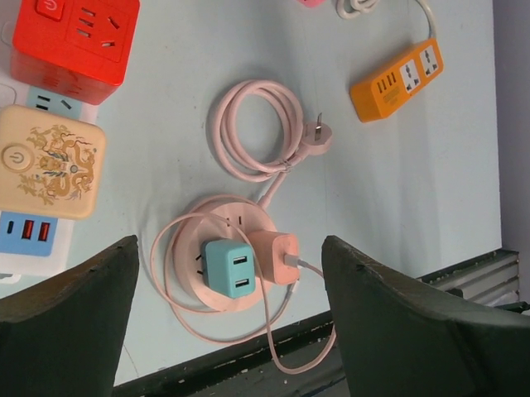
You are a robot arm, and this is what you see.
The physical width of the orange power strip comes out to 0.05 metres.
The camera is separated from the orange power strip by 0.44 metres.
Measured from the camera, the teal adapter is 0.27 metres away.
Taking depth into account, the orange power strip seen at 400,78 and the teal adapter seen at 227,254 are 0.33 metres apart.
